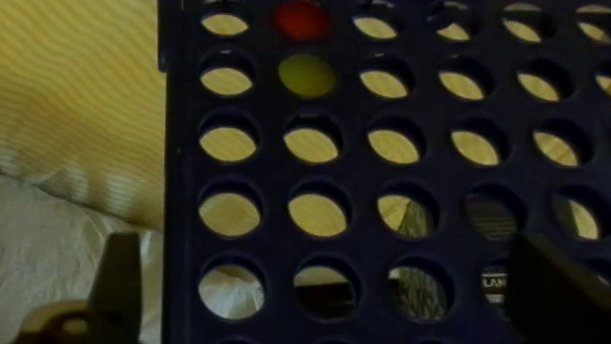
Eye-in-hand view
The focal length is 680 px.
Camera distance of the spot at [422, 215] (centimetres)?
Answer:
28.9 centimetres
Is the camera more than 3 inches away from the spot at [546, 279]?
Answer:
yep
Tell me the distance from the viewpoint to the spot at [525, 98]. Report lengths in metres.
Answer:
0.302 metres
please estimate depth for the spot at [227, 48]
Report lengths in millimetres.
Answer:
291 millimetres
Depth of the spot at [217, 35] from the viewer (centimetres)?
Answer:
29.3 centimetres
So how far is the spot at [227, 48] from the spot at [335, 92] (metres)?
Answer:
0.050 metres
